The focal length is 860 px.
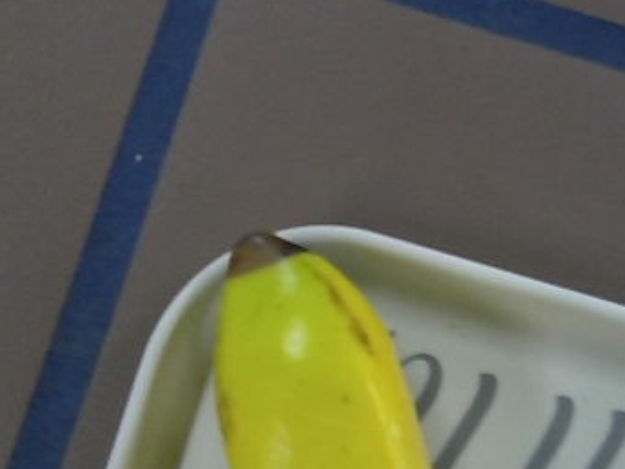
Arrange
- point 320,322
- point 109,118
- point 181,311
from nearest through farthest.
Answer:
point 320,322, point 181,311, point 109,118

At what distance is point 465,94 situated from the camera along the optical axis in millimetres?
178

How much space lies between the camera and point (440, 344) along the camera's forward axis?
6.67 inches

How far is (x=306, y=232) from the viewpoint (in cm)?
16.8

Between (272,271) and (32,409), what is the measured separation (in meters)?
0.06

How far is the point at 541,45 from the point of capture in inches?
7.05

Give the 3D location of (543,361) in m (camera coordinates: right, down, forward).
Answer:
(0.046, 0.026, 0.168)

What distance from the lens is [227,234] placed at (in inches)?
6.94

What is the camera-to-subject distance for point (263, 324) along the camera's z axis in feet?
0.46

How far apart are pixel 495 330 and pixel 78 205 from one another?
0.09 meters

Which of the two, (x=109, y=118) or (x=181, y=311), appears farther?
(x=109, y=118)

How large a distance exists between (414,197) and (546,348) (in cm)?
4.1

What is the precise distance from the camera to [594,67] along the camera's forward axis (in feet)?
0.58

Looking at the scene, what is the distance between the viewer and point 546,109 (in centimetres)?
17.7

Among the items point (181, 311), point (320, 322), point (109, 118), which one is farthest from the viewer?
point (109, 118)

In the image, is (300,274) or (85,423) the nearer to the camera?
(300,274)

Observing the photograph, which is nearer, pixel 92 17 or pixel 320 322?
pixel 320 322

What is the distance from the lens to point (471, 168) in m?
0.18

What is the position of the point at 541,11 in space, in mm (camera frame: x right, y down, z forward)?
(49, -47, 180)

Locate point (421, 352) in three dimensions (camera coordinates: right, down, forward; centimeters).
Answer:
(2.2, 2.4, 16.9)

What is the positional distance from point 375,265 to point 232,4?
0.207 ft

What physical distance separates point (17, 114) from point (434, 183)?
0.282ft

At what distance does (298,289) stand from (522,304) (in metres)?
0.05
